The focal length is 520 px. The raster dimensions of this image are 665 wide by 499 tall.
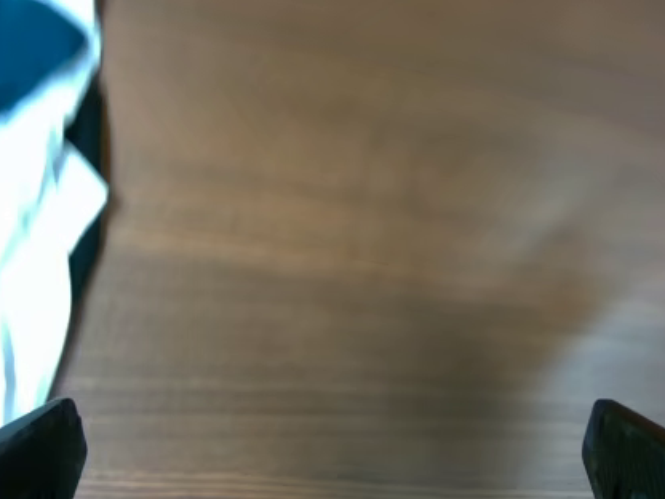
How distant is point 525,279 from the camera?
35.9 centimetres

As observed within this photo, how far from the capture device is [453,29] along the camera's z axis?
1.151ft

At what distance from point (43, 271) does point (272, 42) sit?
0.595 ft

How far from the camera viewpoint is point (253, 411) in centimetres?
30.1

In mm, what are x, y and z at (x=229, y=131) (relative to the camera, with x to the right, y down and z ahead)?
(-60, -69, 303)

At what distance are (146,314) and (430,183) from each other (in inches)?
7.57

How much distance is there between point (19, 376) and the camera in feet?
0.807

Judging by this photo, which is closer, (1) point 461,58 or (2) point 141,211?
(2) point 141,211

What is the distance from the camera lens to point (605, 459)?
0.088 m

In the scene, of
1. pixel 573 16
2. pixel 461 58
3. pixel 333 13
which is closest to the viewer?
pixel 333 13

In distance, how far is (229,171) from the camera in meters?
0.302

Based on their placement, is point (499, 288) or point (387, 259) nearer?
point (387, 259)

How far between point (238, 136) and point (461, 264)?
0.541 ft

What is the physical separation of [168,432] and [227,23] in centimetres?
23.7

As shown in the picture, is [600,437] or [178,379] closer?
[600,437]

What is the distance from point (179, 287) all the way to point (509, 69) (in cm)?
26.7

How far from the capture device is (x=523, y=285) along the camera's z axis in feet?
1.179

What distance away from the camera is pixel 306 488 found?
308mm

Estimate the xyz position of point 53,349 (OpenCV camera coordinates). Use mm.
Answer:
(-137, 49, 255)

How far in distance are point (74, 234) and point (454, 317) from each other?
231mm

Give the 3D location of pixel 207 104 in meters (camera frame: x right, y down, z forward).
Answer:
(-0.072, -0.084, 0.299)

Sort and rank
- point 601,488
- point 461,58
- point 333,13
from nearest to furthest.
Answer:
point 601,488, point 333,13, point 461,58

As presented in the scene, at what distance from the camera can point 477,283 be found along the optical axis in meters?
0.348
